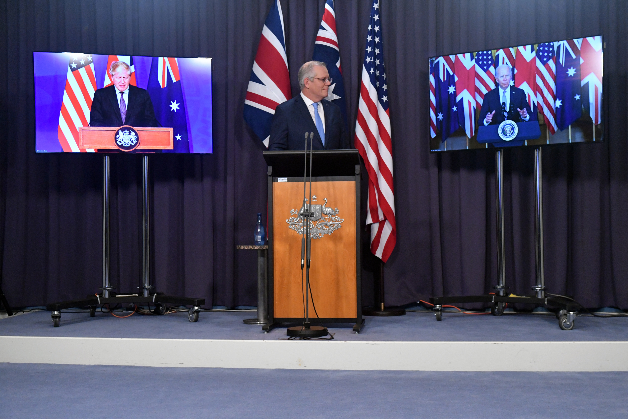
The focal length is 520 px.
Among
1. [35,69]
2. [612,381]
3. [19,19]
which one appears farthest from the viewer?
[19,19]

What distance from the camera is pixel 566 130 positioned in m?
3.29

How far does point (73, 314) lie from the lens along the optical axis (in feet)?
12.6

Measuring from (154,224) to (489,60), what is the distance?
281 centimetres

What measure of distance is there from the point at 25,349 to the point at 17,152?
211 centimetres

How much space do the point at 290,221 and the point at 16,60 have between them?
2.91 m

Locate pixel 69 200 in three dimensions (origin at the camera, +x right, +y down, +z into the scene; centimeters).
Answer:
(-201, -7, 425)

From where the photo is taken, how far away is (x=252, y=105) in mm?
4000

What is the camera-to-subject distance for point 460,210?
4.04 meters

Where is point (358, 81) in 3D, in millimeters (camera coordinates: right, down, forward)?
(358, -1031, 4160)

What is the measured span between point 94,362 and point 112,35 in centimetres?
278

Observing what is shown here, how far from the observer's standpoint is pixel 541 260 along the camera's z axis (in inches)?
134

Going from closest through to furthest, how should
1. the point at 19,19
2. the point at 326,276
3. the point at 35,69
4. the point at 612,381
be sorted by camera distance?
the point at 612,381, the point at 326,276, the point at 35,69, the point at 19,19

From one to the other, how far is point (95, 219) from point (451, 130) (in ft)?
9.48

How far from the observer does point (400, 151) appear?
411cm

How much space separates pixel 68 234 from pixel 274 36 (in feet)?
7.58

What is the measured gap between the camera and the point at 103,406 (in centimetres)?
196

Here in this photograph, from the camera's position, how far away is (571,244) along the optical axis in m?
3.90

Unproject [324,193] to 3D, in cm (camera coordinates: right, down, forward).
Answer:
(6, -9, 304)

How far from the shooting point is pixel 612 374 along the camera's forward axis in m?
2.40

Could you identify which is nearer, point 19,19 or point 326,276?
point 326,276

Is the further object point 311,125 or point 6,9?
point 6,9

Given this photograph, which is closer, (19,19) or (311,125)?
(311,125)
